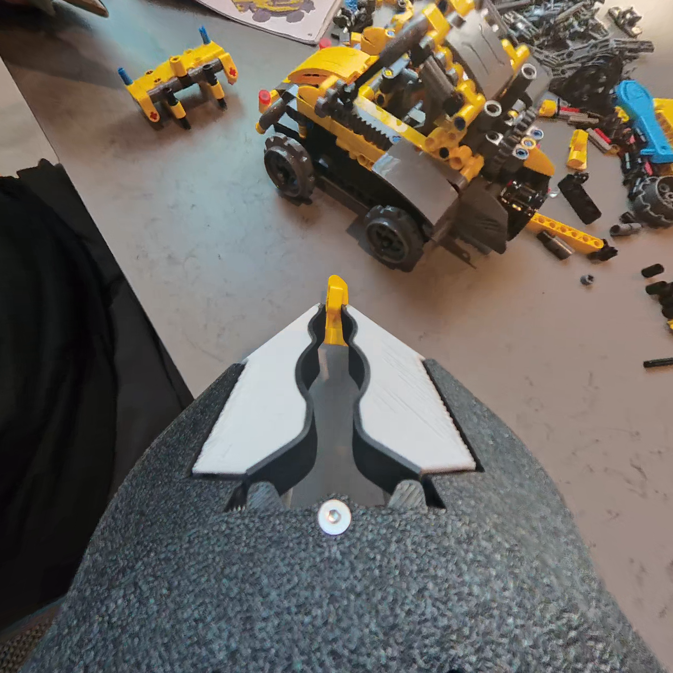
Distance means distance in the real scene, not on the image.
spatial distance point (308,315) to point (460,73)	12.6 cm
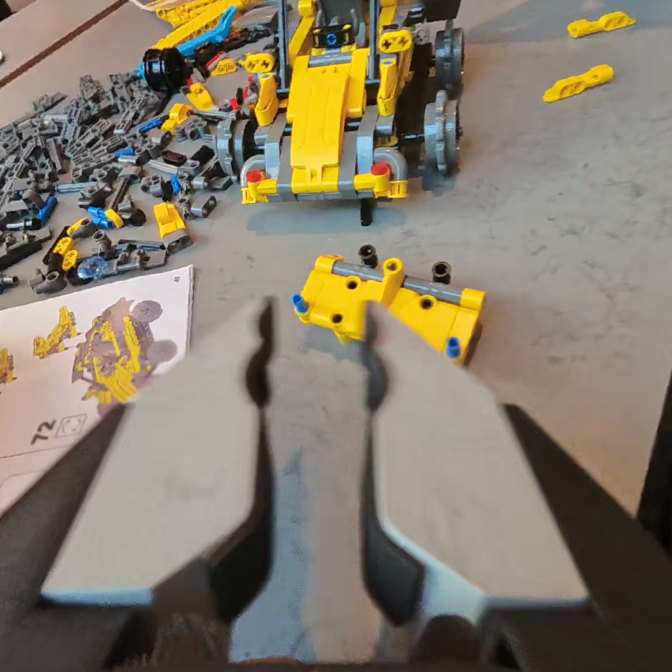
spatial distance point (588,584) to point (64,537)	6.9 cm
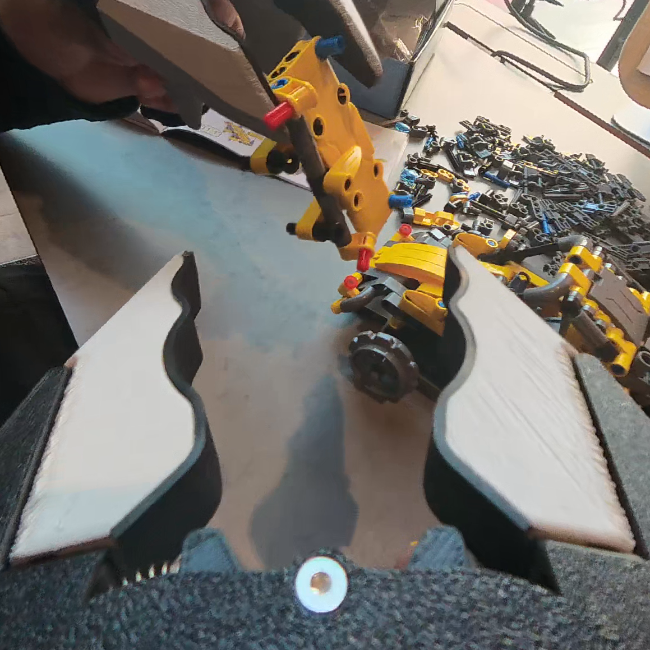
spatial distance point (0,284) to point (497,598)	42.3 cm
